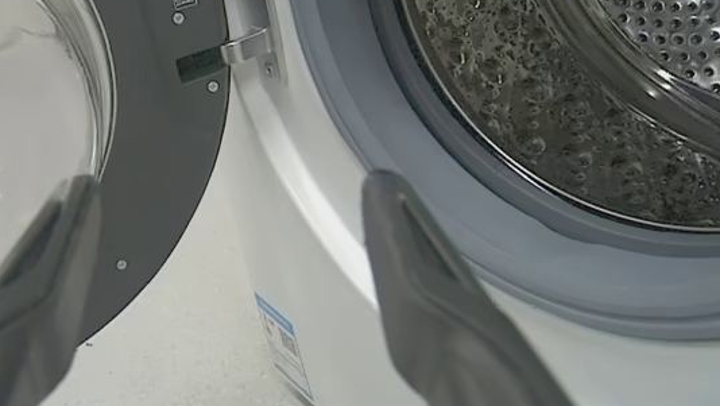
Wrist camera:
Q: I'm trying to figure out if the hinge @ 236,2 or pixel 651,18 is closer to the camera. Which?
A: the hinge @ 236,2
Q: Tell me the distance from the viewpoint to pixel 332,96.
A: around 0.450 metres
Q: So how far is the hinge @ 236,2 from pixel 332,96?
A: around 0.100 metres
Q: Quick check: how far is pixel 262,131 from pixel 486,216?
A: around 0.180 metres
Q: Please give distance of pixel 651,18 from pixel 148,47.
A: around 0.462 metres
